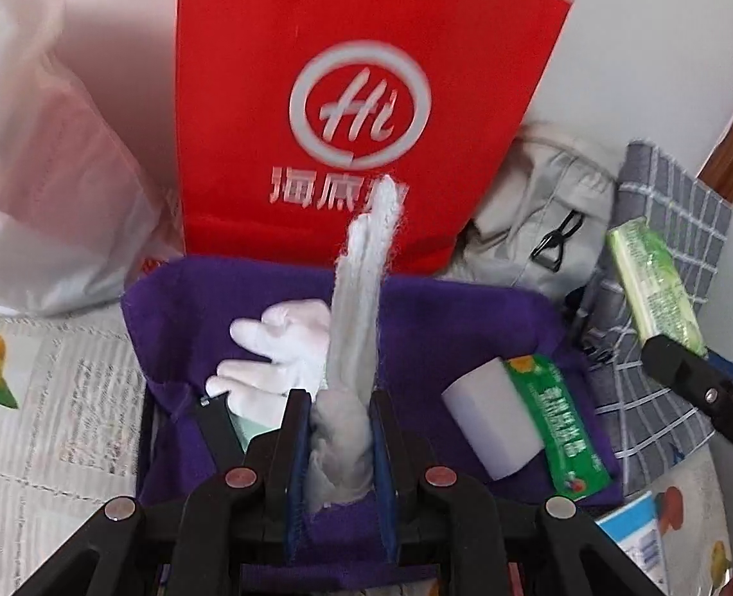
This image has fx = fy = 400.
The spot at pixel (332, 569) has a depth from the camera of 0.170 m.
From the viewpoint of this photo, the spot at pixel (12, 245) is 0.151 m away.
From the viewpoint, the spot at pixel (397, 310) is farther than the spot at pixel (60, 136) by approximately 0.159 m.
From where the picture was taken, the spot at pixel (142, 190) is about 0.247 m away.
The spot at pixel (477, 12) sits 0.175 m from the camera.
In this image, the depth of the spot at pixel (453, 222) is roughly 0.304 m.
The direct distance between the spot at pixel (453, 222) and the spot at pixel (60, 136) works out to 0.281 m.
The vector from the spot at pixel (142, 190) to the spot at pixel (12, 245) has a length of 0.112 m.
